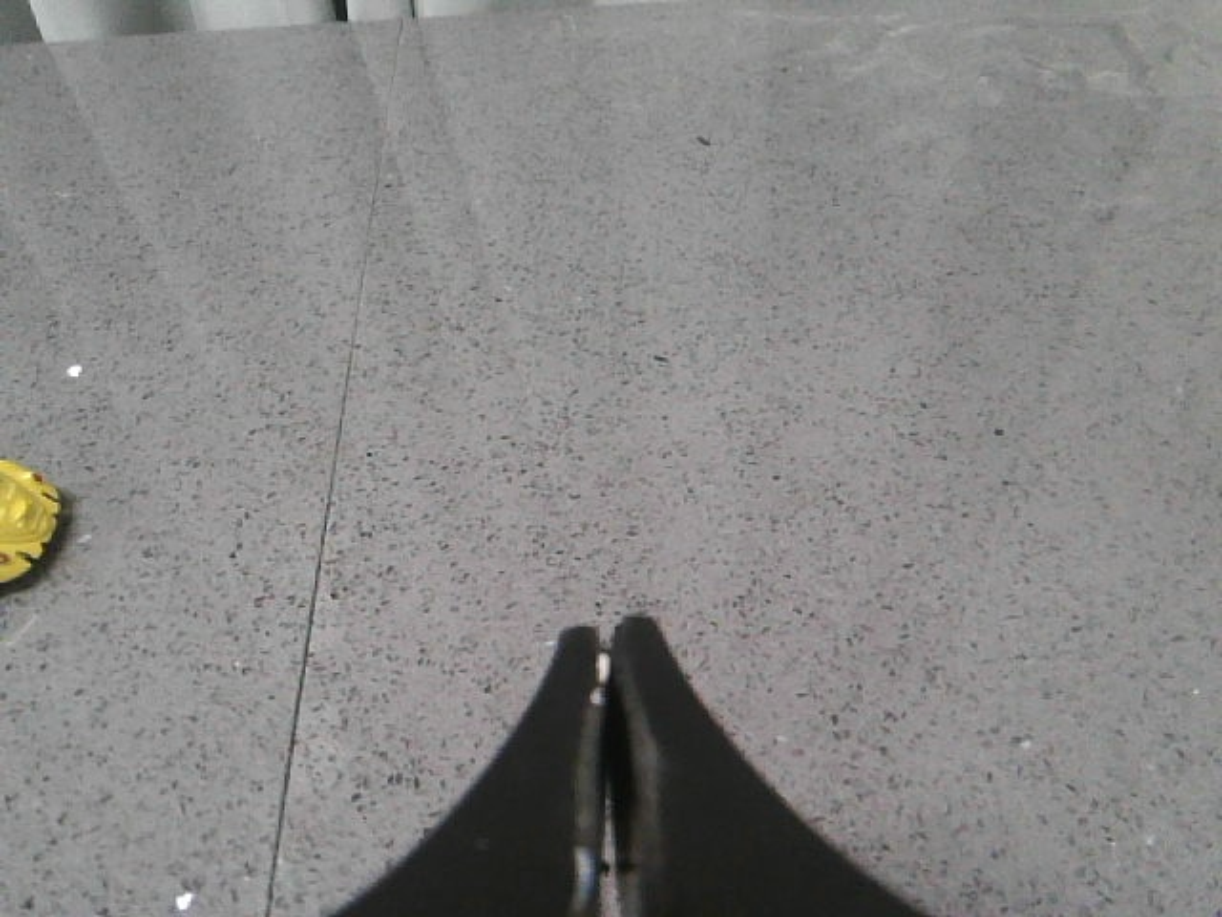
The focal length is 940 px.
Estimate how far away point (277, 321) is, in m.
0.397
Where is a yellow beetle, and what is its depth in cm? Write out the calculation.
Position in the image: (35, 530)
Opposite edges: (30, 470), (30, 568)
Apparent span = 568 − 470 = 98 px
Actual span ≈ 3.4 cm
Depth = focal length × actual span / apparent span = 940 × 3.4 / 98 = 32.6 cm
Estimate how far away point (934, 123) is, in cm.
49.6
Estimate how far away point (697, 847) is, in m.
0.068
